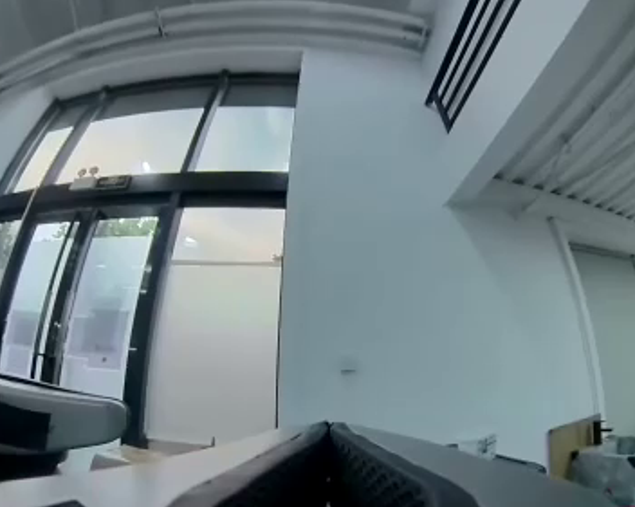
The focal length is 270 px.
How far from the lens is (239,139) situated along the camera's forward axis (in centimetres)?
253.7

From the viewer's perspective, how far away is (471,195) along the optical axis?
183.9 cm

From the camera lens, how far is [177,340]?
5.515 feet

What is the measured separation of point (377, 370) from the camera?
4.447 ft

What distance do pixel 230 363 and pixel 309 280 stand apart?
0.76 metres

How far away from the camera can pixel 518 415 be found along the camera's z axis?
1243mm

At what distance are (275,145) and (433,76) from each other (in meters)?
1.80

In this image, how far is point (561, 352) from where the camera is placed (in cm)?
144.1

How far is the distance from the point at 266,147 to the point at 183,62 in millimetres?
1800

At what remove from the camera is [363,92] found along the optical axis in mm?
2475

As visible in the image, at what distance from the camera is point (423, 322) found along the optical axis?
4.902ft

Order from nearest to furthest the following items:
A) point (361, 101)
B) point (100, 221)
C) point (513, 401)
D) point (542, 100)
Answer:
point (542, 100), point (513, 401), point (100, 221), point (361, 101)

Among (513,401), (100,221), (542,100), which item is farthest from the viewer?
(100,221)

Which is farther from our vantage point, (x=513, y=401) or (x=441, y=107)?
(x=441, y=107)

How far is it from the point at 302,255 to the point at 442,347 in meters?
1.00

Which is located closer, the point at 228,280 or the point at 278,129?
the point at 228,280

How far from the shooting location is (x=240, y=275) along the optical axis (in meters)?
1.92

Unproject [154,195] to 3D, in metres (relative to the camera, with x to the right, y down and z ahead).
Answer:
(-1.348, -0.505, 2.111)

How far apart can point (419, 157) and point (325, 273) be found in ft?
4.25

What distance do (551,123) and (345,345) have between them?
6.572 ft

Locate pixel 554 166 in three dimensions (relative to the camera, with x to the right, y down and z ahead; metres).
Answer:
(1.876, -0.765, 1.745)

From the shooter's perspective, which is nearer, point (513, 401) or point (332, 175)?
point (513, 401)

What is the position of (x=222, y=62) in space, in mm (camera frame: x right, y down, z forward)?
(-1132, -2303, 2929)
